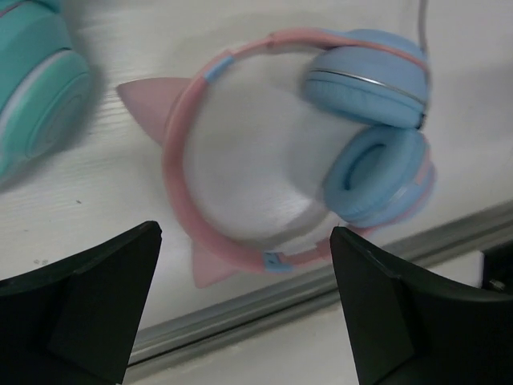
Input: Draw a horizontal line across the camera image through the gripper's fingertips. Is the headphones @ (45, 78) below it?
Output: No.
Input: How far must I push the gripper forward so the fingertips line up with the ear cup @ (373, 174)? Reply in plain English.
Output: 7.0cm or so.
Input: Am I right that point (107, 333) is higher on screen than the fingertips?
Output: No.
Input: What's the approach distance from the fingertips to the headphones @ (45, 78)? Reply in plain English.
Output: 5.3cm.
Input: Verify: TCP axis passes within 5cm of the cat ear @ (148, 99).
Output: No
